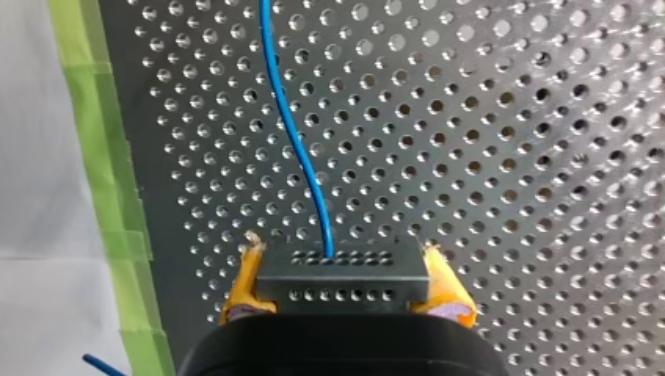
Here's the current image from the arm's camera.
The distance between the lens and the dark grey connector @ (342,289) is 4in.
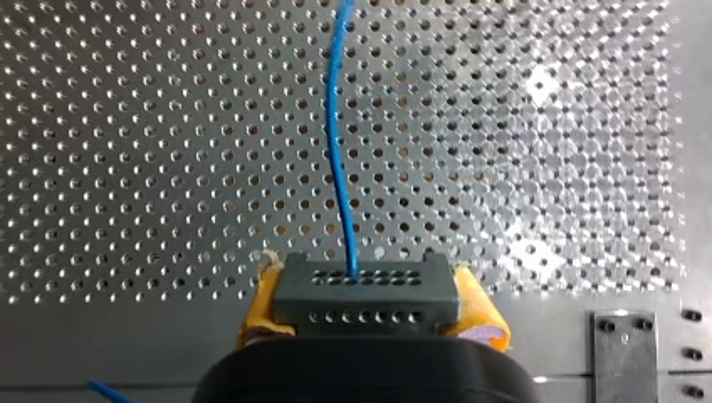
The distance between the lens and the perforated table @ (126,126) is 16in.
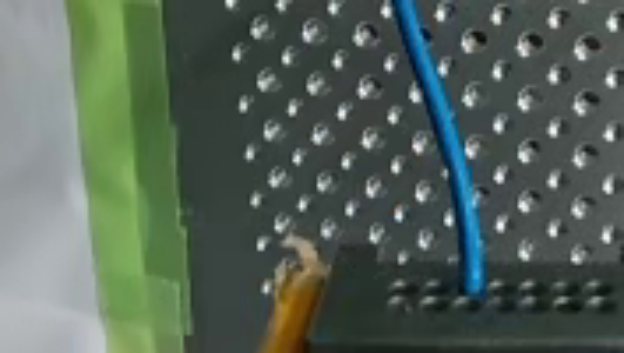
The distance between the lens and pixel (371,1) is 15in.
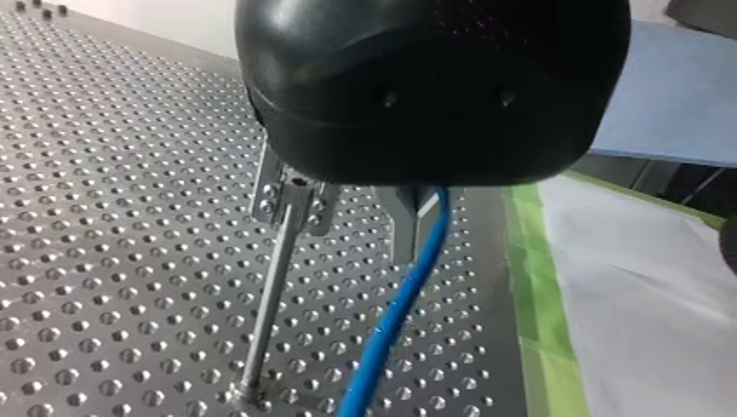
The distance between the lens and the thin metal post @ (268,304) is 9in.
